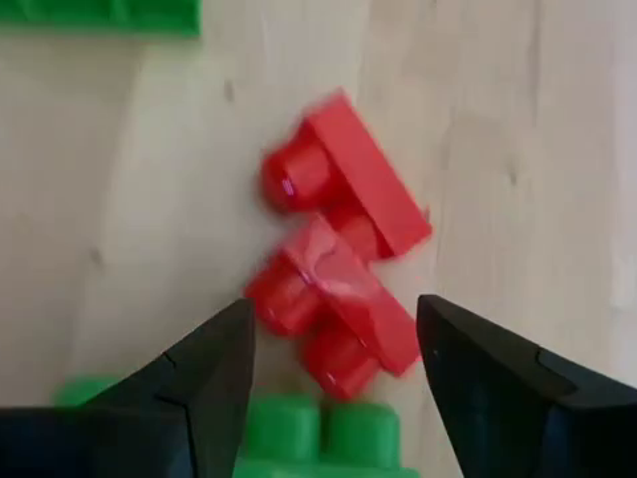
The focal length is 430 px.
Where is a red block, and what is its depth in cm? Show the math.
Position in the image: (328, 173)
Edge pixels: (297, 132), (379, 258)
Apparent size = √((379 - 297)² + (258 - 132)²) = 150 px
True size ≈ 5.4 cm
Distance from the camera = focal length × true size / apparent size = 430 × 5.4 / 150 = 15.5 cm
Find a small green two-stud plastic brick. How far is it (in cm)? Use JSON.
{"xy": [343, 445], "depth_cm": 14.2}
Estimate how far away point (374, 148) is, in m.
0.153
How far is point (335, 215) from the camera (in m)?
0.153
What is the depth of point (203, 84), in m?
0.175
